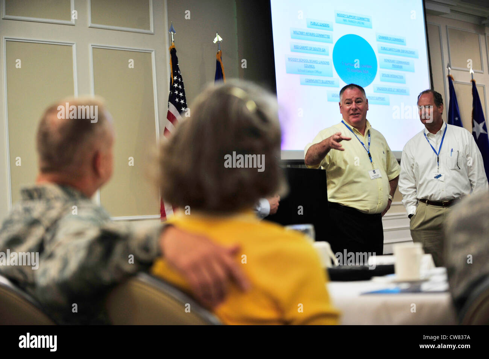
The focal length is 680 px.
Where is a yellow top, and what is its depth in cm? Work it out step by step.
Location: (265, 272)
Opposite edges: (170, 220), (337, 313)
Apparent size = sqrt((337 - 170)^2 + (313 - 220)^2) = 191 px
Physical size: about 38.4 cm
Depth = focal length * physical size / apparent size = 680 * 38.4 / 191 = 136.7 cm
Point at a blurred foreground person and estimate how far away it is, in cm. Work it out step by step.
Location: (226, 204)
Opposite edges: (201, 94), (285, 323)
Apparent size = sqrt((285 - 201)^2 + (323 - 94)^2) = 244 px
Physical size: about 50.9 cm
Depth = focal length * physical size / apparent size = 680 * 50.9 / 244 = 141.9 cm
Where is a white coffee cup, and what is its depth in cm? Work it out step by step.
Location: (407, 261)
Opposite edges: (407, 280), (409, 242)
Apparent size = sqrt((409 - 407)^2 + (280 - 242)^2) = 38 px
Physical size: about 9.9 cm
Depth = focal length * physical size / apparent size = 680 * 9.9 / 38 = 177.2 cm
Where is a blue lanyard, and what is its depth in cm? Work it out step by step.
Location: (438, 149)
Opposite edges: (437, 170), (445, 124)
Apparent size = sqrt((445 - 437)^2 + (170 - 124)^2) = 47 px
Physical size: about 28.9 cm
Depth = focal length * physical size / apparent size = 680 * 28.9 / 47 = 418.1 cm
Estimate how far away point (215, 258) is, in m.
1.350
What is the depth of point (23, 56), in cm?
399.4
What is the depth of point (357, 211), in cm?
395.3
